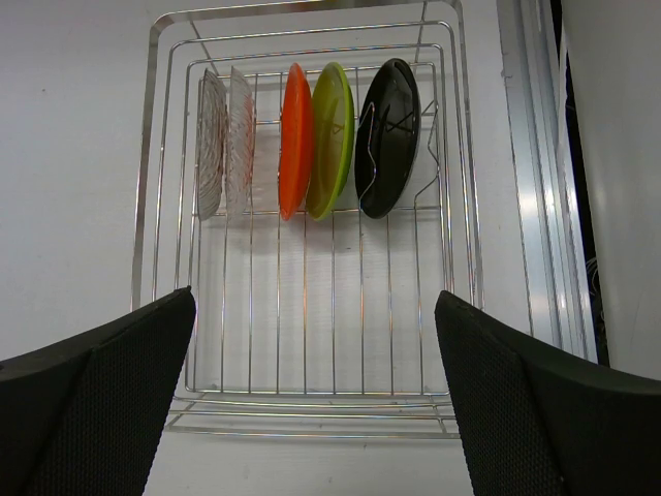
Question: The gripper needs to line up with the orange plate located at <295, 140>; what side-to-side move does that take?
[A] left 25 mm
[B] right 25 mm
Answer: [A]

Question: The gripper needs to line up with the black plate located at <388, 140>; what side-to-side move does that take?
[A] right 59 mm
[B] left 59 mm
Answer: [A]

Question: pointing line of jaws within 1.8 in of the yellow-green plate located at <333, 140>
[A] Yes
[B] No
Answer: [B]

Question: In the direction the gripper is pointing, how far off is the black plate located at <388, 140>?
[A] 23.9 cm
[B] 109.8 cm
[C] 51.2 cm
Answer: [A]

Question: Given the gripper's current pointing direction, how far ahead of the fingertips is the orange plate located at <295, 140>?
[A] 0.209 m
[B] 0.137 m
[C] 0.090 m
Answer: [A]

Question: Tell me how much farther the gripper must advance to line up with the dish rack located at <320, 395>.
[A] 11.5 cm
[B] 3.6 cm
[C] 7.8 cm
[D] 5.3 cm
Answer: [C]

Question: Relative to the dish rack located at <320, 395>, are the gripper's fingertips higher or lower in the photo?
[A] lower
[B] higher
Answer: [B]

